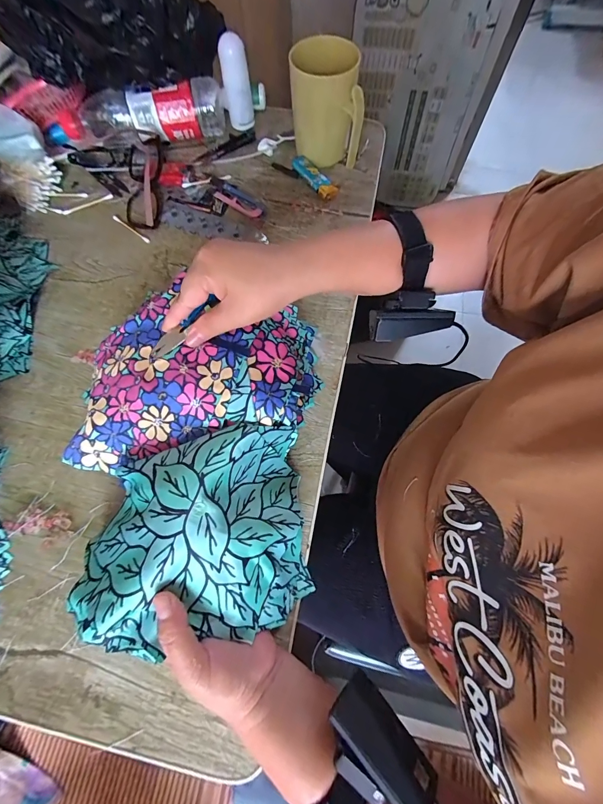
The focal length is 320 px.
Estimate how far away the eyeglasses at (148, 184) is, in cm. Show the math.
Edges: (147, 139), (143, 229)
Actual size ≈ 12.2 cm
Size in the image = √((147 − 143)² + (229 − 139)²) = 90 px
Depth = focal length × actual size ÷ size in the image = 320 × 12.2 ÷ 90 = 43.4 cm
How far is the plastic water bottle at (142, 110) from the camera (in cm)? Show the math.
Edges: (58, 122), (224, 106)
Actual size ≈ 23.5 cm
Size in the image = √((224 − 58)² + (122 − 106)²) = 167 px
Depth = focal length × actual size ÷ size in the image = 320 × 23.5 ÷ 167 = 45.0 cm
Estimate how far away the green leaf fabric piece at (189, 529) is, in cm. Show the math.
Edges: (72, 590), (314, 590)
Actual size ≈ 20.1 cm
Size in the image = 314 − 72 = 242 px
Depth = focal length × actual size ÷ size in the image = 320 × 20.1 ÷ 242 = 26.6 cm
